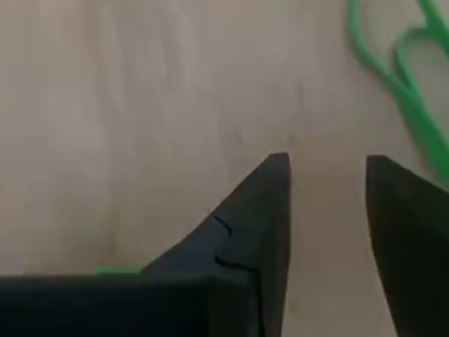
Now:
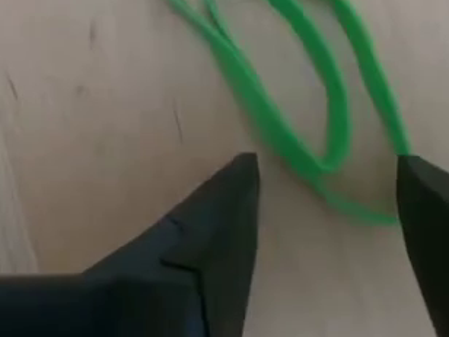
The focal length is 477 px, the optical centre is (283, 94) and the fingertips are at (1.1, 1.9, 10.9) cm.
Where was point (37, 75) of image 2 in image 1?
[254, 124]
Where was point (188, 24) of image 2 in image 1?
[379, 79]
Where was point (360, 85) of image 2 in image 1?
out of view
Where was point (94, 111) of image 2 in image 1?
[300, 155]
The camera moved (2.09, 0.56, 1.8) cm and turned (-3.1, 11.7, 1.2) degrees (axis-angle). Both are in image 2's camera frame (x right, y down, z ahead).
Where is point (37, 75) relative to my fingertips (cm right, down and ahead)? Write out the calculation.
Match in image 1: (254, 124)
Lens distortion: small
Corrected for the turn = (254, 124) rotated by (3.1, -11.7, -1.2) degrees = (154, 100)
Parallax in x = 154 - 37 = 117 px
Pixels from centre = 154 - 283 = -129 px
Depth = (focal length × move right - pixels from centre × move ahead) / parallax = (477 × 2.09 - (-129) × 1.8) / 117 = (996.93 - (-232.2)) / 117 = 1229.13 / 117 = 10.5 cm
Right of the camera = (x - centre x) × depth / focal length = (37 - 283) × 10.5 / 477 = -5.4 cm
Down from the camera = (y - centre y) × depth / focal length = (75 - 94) × 10.5 / 477 = -0.4 cm
From the fingertips = (right, down, depth) - fingertips = (-5.4, -0.4, 10.5) - (1.1, 1.9, 10.9) = (-6.5, -2.3, -0.4) cm
Between the fingers? no
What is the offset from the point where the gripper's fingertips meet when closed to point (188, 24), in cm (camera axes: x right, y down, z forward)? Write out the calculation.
Match in image 1: (379, 79)
Lens distortion: small
Corrected for the turn = (379, 79) rotated by (3.1, -11.7, -1.2) degrees = (280, 53)
Parallax in x = 280 - 188 = 92 px
Pixels from centre = 280 - 283 = -3 px
Depth = (focal length × move right - pixels from centre × move ahead) / parallax = (477 × 2.09 - (-3) × 1.8) / 92 = (996.93 - (-5.4)) / 92 = 1002.33 / 92 = 10.9 cm
Right of the camera = (x - centre x) × depth / focal length = (188 - 283) × 10.9 / 477 = -2.2 cm
Down from the camera = (y - centre y) × depth / focal length = (24 - 94) × 10.9 / 477 = -1.6 cm
From the fingertips = (right, down, depth) - fingertips = (-2.2, -1.6, 10.9) - (1.1, 1.9, 10.9) = (-3.3, -3.5, 0.0) cm
Between the fingers? no
